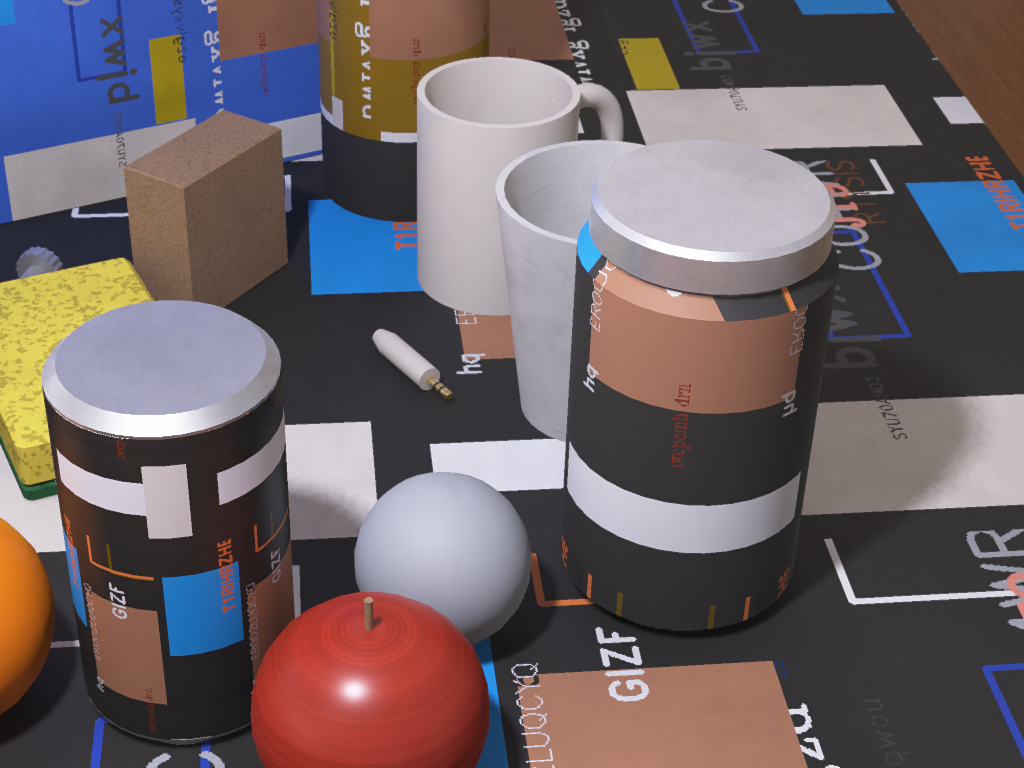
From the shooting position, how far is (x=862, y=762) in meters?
0.551

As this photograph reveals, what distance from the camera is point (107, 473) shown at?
489 mm

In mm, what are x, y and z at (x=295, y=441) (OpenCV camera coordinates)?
(-81, 22, 678)

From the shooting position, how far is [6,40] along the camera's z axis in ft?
2.496

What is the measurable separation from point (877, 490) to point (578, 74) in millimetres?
364

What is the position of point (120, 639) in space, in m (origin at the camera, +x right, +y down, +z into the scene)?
(-0.114, 0.074, 0.525)

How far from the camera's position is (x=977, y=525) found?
0.648 meters

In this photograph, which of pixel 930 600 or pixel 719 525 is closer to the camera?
pixel 719 525

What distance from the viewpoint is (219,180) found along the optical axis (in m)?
0.721

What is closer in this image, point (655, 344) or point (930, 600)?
point (655, 344)

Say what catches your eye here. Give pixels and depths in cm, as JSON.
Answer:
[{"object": "jar", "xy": [695, 380], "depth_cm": 53.4}, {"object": "box", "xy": [209, 211], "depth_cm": 72.1}]

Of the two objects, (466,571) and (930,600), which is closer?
(466,571)

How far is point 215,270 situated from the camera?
738mm

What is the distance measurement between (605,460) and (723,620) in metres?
0.071

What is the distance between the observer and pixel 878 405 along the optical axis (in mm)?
708

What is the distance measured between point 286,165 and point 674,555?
36.3 cm

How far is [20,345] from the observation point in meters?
0.679

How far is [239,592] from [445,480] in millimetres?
81
